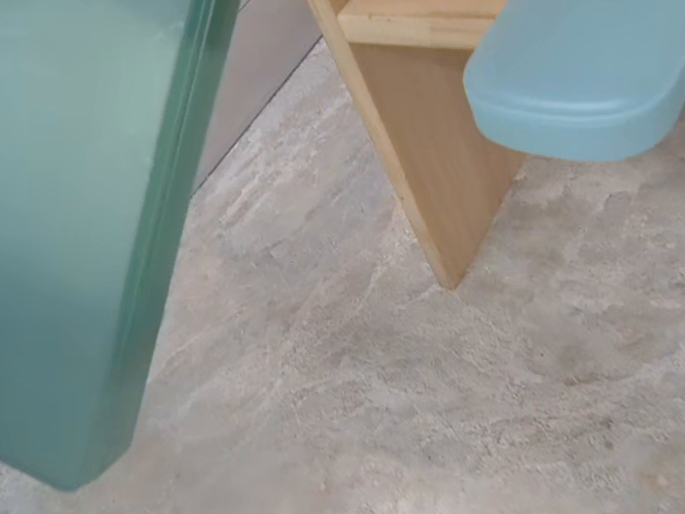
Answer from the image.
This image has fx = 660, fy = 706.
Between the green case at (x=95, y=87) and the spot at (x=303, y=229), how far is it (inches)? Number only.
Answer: 16.0
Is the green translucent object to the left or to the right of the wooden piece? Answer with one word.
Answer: Left
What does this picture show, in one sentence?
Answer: It shows a close view of a green translucent object, a wooden piece and a light blue rounded object over a grey, stone-patterned surface.
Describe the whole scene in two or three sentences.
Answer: A translucent green, case-like object fills the left side of the view, and a light blue object with a rounded end reaches in from the upper right. Between them is a light wooden piece with a pointed lower corner. The surface around them is mottled grey with a stone-like look.
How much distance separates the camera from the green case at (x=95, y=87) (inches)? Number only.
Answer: 7.8
